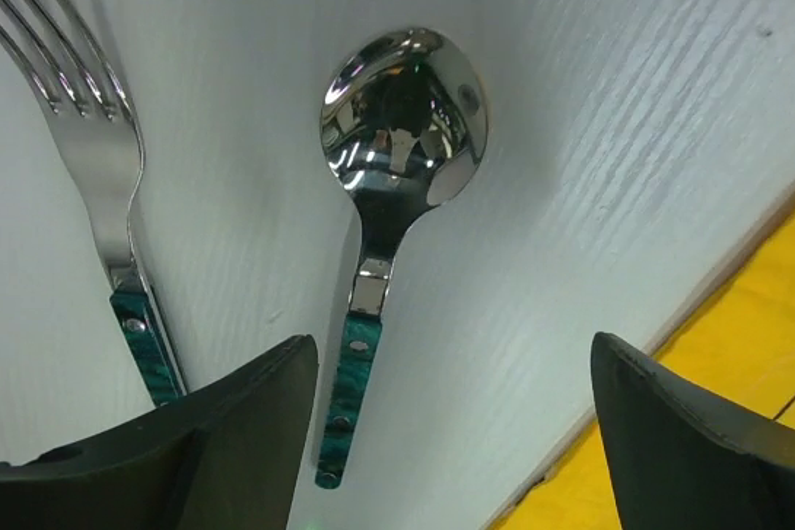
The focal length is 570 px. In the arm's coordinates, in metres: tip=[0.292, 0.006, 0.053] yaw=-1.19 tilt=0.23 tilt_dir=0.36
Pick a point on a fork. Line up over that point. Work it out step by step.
Fork: pixel (82, 94)
Going straight down, the gripper lands at: (452, 260)
Gap right in the picture ~ -0.096 m
Gap up in the picture ~ 0.056 m
Picture right, in the arm's axes = (cos(yaw), sin(yaw)) = (cos(-1.19), sin(-1.19)) = (0.372, -0.928)
Picture up, in the arm's axes = (-sin(yaw), cos(yaw)) = (0.928, 0.372)
Move = gap right * picture right + gap up * picture up = -0.096 * (0.372, -0.928) + 0.056 * (0.928, 0.372) = (0.016, 0.110) m
Target = tip + move = (0.292, 0.006) + (0.016, 0.110) = (0.308, 0.116) m
Distance to move = sqrt(0.016**2 + 0.110**2) = 0.111 m
Already lined up (within 0.02 m)? 0.111 >= 0.02, so no
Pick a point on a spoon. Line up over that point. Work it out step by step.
Spoon: pixel (403, 113)
Going straight down, the gripper lands at: (452, 260)
Gap right in the picture ~ -0.011 m
Gap up in the picture ~ 0.054 m
Picture right, in the arm's axes = (cos(yaw), sin(yaw)) = (cos(-1.19), sin(-1.19)) = (0.372, -0.928)
Picture up, in the arm's axes = (-sin(yaw), cos(yaw)) = (0.928, 0.372)
Move = gap right * picture right + gap up * picture up = -0.011 * (0.372, -0.928) + 0.054 * (0.928, 0.372) = (0.046, 0.030) m
Target = tip + move = (0.292, 0.006) + (0.046, 0.030) = (0.338, 0.036) m
Distance to move = sqrt(0.046**2 + 0.030**2) = 0.055 m
Already lined up (within 0.02 m)? 0.055 >= 0.02, so no
